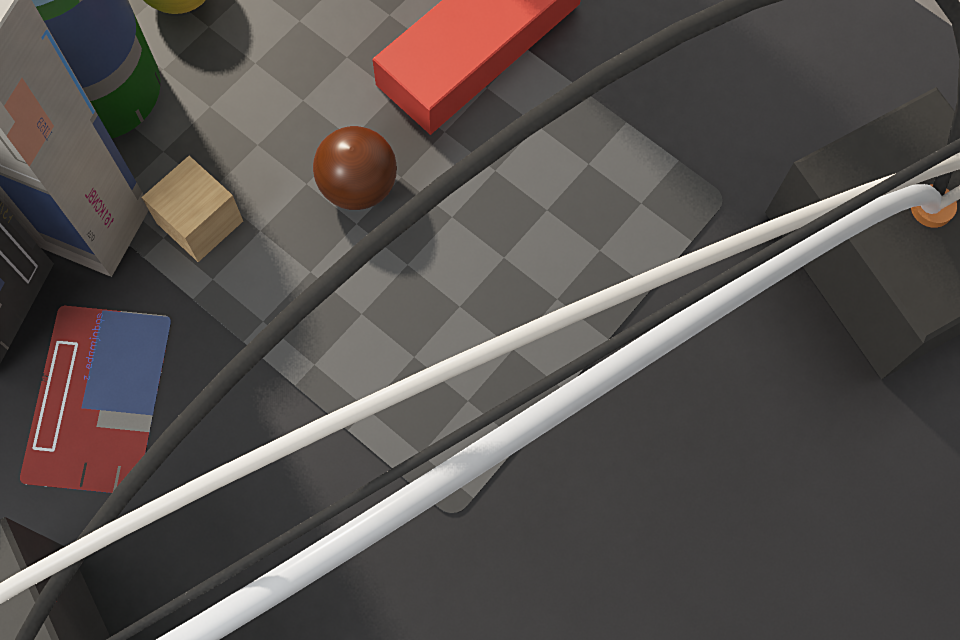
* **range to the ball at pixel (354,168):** 55.8 centimetres.
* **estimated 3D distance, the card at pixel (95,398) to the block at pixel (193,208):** 9.9 centimetres.
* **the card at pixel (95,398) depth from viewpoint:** 56.0 centimetres.
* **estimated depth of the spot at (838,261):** 55.0 centimetres.
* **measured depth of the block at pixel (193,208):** 55.9 centimetres.
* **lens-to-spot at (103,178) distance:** 53.1 centimetres.
